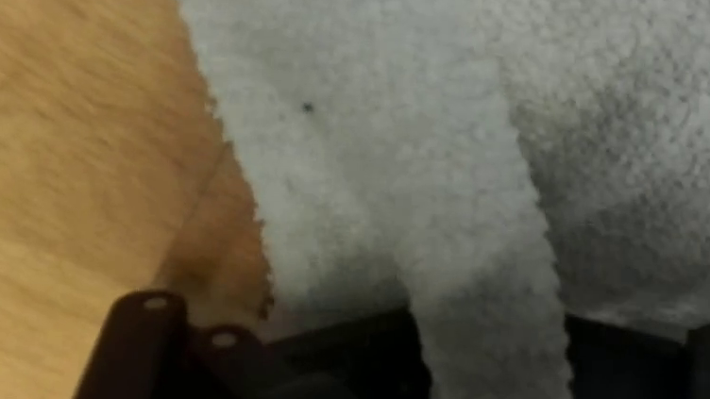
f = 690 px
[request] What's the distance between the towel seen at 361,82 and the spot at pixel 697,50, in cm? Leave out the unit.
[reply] 6.1
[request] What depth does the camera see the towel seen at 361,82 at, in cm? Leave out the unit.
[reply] 12.5
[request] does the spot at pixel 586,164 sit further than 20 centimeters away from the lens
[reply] no
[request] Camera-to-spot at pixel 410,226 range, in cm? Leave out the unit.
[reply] 13.0
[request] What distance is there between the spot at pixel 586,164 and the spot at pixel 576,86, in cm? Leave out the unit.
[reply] 1.5
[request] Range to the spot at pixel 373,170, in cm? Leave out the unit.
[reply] 13.0
